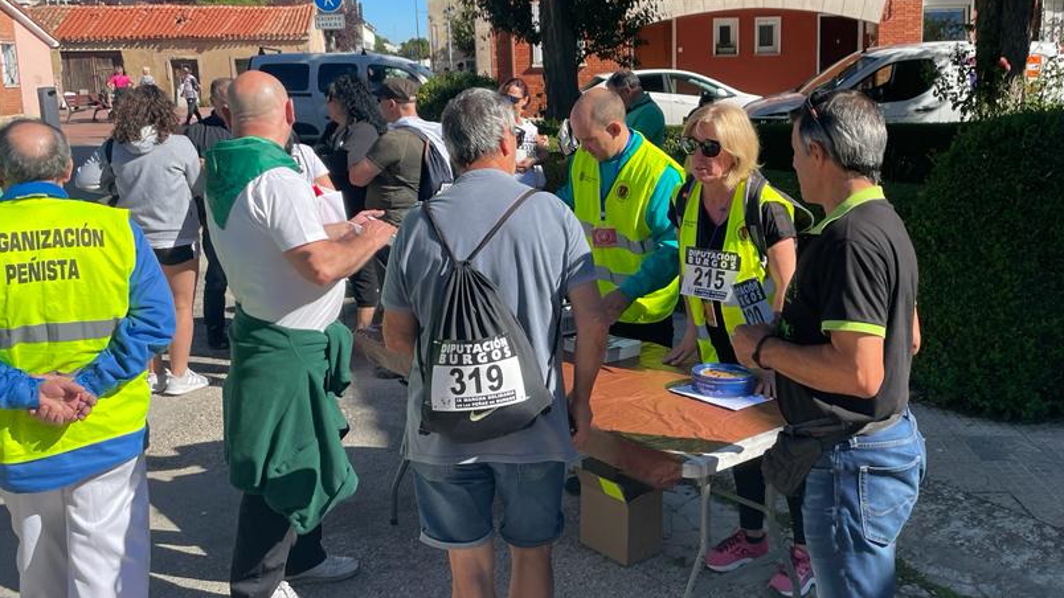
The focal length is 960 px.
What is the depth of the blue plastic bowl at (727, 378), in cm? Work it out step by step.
Endpoints: (690, 381), (756, 381)
Actual size ≈ 22.2 cm
Size in pixels = 756 - 690 = 66 px
Distance from the camera = focal length × actual size / size in pixels = 960 × 22.2 / 66 = 322.9 cm
